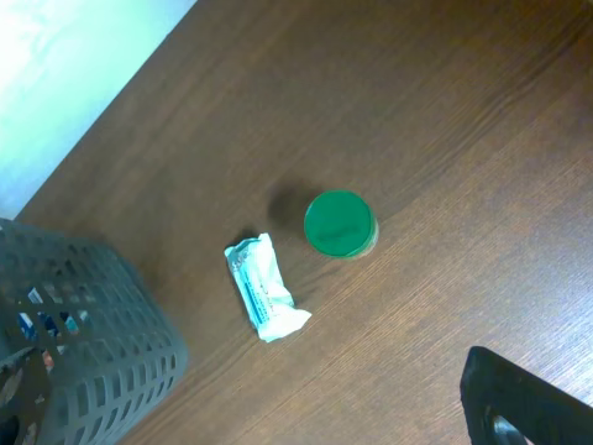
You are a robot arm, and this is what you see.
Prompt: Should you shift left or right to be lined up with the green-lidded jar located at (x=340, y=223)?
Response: Right, no doubt.

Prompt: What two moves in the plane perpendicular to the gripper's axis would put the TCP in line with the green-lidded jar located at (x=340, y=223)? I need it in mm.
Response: Shift 78 mm to the right and 92 mm down.

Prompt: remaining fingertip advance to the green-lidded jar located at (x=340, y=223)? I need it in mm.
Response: About 282 mm along the axis.

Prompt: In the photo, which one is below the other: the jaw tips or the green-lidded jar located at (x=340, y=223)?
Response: The jaw tips appear below the green-lidded jar located at (x=340, y=223) in the photo.

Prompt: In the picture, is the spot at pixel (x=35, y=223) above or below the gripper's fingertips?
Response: In the picture, the spot at pixel (x=35, y=223) is above the gripper's fingertips.

